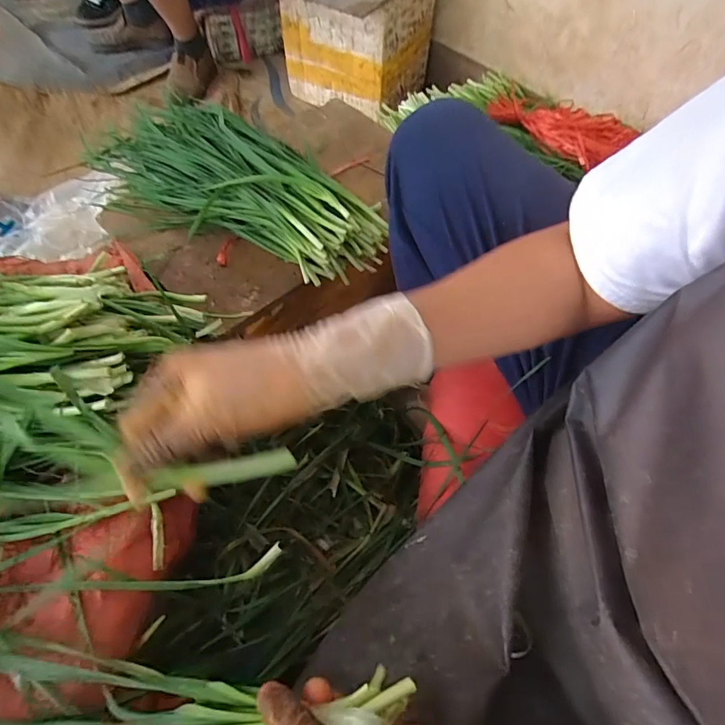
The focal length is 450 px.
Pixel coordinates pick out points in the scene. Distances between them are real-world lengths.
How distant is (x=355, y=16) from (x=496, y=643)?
130.4 cm

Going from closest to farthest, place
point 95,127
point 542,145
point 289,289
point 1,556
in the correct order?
point 1,556, point 289,289, point 542,145, point 95,127

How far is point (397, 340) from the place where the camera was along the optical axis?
285 mm

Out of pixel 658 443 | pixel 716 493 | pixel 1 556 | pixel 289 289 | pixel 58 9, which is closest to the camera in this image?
pixel 716 493

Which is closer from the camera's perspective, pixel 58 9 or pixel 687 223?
pixel 687 223

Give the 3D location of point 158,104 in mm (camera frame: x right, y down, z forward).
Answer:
(-620, -781, 1371)

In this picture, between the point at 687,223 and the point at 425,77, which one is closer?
the point at 687,223

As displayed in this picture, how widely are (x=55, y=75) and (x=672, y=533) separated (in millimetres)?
1810

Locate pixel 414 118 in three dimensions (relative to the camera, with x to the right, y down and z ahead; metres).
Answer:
(0.057, -0.270, 0.500)

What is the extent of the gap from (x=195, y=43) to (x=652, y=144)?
1.427 meters

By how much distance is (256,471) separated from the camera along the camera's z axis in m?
0.271

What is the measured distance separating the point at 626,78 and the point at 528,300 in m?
1.142

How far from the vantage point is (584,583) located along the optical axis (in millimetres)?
275

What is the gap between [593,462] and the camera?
0.284 metres

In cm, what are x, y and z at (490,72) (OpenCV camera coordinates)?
(36.2, -81.7, 127.5)

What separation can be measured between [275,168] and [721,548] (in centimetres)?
59.3

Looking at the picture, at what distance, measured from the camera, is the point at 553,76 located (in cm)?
121.5

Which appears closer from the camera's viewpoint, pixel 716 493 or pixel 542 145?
pixel 716 493

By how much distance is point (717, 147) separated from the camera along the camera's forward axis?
0.713 ft

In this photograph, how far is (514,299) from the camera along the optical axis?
1.077ft

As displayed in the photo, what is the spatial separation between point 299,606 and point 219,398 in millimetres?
351

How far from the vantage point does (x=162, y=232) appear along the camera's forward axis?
639 mm

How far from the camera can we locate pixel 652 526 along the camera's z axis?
0.748ft
